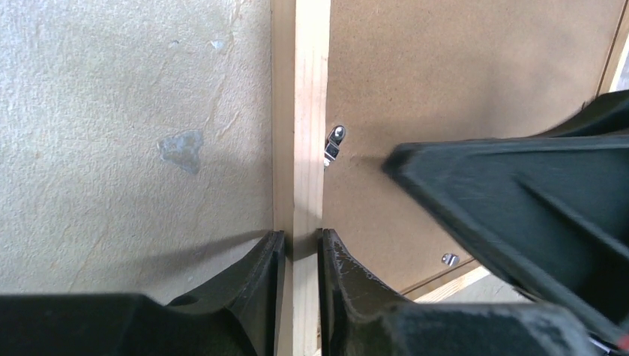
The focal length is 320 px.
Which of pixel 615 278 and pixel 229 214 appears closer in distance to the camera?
pixel 615 278

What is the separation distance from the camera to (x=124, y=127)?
0.368 feet

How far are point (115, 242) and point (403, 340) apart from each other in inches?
4.89

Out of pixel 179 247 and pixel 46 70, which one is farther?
pixel 179 247

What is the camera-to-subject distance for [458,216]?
0.099 metres

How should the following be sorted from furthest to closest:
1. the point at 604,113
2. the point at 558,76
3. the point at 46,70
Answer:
1. the point at 558,76
2. the point at 604,113
3. the point at 46,70

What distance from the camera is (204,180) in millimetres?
132

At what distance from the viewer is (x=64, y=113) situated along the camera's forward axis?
0.102 meters

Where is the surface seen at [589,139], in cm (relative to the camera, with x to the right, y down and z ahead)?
(8.5, -1.2, 9.7)

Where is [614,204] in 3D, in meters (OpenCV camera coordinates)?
(0.095, 0.008, 0.099)

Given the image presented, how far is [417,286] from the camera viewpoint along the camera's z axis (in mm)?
225

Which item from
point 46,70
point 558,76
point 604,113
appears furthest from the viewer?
point 558,76

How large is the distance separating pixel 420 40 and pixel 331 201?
0.093 meters

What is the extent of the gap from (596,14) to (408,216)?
0.749 feet

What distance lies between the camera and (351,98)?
151 millimetres

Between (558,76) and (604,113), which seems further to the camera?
(558,76)

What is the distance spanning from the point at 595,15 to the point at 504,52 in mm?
120

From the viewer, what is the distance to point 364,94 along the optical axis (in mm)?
154

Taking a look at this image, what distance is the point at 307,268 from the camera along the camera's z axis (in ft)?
0.496

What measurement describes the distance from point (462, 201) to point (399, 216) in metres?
0.095

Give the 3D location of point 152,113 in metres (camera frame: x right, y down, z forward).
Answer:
(-0.058, -0.023, 0.116)

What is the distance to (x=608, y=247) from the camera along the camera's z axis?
0.315 ft

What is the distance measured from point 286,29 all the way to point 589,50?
276mm
